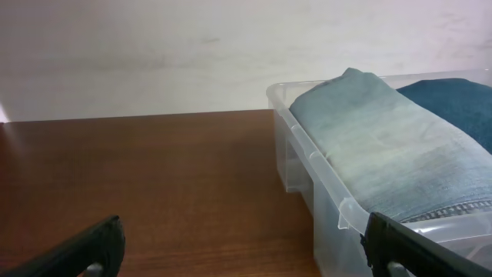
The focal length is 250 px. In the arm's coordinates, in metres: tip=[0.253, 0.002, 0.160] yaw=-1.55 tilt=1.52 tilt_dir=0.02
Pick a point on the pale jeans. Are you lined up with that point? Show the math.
Pale jeans: at (384, 146)
Spot straight below the gripper: below the picture
Error right in the picture ≈ 0.137 m
Error up in the picture ≈ 0.145 m
Picture right, in the arm's axes = (cos(yaw), sin(yaw)) = (cos(-1.55), sin(-1.55)) = (0.021, -1.000)
Picture up, in the arm's axes = (-sin(yaw), cos(yaw)) = (1.000, 0.021)
Move = error right · picture right + error up · picture up = 0.137 · (0.021, -1.000) + 0.145 · (1.000, 0.021) = (0.148, -0.134) m
Goal = tip + move = (0.253, 0.002) + (0.148, -0.134) = (0.401, -0.132) m
Distance to move = √(0.148² + (-0.134)²) = 0.200 m
Lined up (within 0.02 m)? 0.200 ≥ 0.02, so no
